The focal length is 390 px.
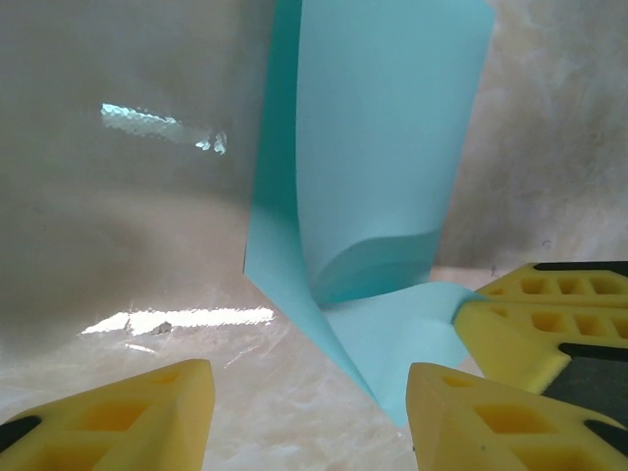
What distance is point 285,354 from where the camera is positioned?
146 millimetres

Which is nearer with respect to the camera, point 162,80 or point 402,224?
point 162,80

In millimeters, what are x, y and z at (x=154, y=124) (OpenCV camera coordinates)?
(-38, -28, 94)

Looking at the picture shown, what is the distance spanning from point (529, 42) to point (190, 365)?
18.3 cm

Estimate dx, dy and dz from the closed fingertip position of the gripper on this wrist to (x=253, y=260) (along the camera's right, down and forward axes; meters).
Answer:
(-0.018, -0.027, 0.030)

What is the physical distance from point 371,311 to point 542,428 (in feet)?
0.318

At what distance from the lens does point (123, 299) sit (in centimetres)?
10.5

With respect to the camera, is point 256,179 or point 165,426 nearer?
point 165,426

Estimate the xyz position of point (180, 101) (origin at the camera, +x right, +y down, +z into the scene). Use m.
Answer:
(-0.032, -0.034, 0.096)

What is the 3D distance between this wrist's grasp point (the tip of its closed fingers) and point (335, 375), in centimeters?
7.8

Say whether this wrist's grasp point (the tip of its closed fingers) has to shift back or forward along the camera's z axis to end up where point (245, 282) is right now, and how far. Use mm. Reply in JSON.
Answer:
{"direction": "forward", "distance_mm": 32}

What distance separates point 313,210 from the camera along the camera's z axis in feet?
0.429

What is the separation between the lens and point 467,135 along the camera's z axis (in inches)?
6.37

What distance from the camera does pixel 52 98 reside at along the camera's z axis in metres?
0.082

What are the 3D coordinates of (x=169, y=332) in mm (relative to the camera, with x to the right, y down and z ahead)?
(-42, 28, 116)

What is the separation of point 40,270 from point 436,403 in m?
0.094

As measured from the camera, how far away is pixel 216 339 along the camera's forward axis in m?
0.126

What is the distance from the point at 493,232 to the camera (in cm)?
20.0

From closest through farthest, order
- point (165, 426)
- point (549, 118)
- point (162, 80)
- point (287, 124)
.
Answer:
point (165, 426) < point (162, 80) < point (287, 124) < point (549, 118)

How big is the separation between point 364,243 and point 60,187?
101 millimetres

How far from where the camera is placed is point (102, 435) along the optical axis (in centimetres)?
6.0

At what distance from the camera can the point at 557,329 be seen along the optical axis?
11.9cm

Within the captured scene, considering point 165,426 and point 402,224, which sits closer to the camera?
point 165,426

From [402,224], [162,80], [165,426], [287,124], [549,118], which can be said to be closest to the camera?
[165,426]

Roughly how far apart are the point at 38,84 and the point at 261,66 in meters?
0.052

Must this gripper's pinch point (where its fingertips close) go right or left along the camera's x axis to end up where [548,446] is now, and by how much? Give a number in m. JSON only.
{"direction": "right", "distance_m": 0.036}

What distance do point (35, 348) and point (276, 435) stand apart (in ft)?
0.326
